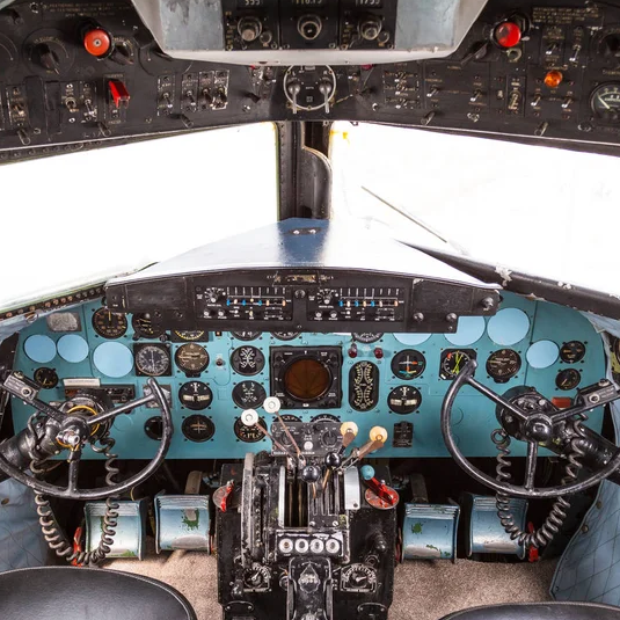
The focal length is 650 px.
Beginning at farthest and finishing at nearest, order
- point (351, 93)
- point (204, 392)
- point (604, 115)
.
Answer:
1. point (204, 392)
2. point (351, 93)
3. point (604, 115)

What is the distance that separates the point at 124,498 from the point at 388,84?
224 centimetres

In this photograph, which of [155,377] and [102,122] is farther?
[155,377]

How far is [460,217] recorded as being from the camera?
8.67ft

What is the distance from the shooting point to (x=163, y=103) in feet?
7.34

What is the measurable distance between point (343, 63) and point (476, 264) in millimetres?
1044

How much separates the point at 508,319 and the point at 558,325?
0.70ft

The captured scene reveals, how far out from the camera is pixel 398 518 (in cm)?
311

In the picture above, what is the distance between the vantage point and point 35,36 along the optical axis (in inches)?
75.5

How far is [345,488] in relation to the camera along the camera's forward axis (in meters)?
2.44

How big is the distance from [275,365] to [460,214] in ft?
3.24

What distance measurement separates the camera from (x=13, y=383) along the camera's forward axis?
2054 millimetres

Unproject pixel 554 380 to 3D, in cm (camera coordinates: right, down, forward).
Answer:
(105, 30, 278)

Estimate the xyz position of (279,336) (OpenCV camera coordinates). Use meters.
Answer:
(-0.12, 0.11, 2.66)

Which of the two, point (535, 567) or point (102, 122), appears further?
point (535, 567)

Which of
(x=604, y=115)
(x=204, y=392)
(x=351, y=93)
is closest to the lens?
(x=604, y=115)

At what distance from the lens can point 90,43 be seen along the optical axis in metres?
1.96

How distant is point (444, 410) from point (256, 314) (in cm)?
73

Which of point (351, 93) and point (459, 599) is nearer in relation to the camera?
point (351, 93)

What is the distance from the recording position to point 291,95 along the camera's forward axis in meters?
2.41

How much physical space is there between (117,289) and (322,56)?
1.02 meters

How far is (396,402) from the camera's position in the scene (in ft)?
9.31

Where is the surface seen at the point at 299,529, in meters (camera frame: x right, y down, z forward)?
(-0.03, 0.72, 2.13)
